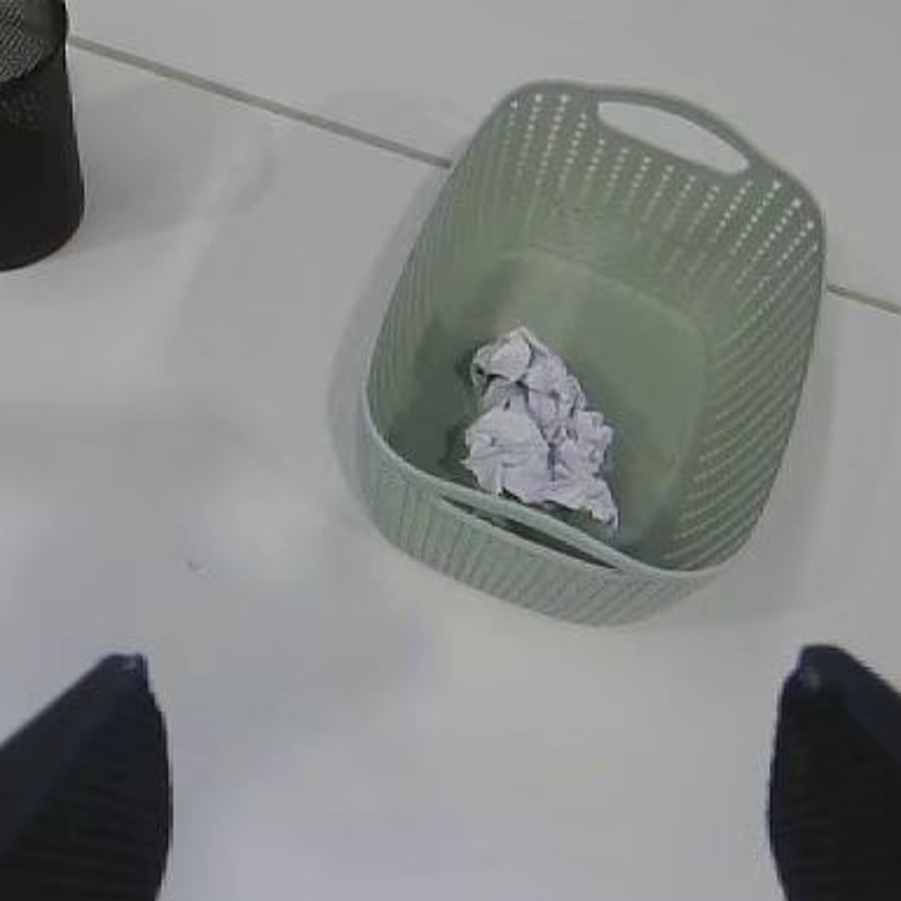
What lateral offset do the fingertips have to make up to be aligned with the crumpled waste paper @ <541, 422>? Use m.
Right: 0.036 meters
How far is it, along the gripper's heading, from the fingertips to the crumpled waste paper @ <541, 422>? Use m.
0.319 meters
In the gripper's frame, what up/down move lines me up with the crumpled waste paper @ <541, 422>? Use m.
Down: 0.109 meters
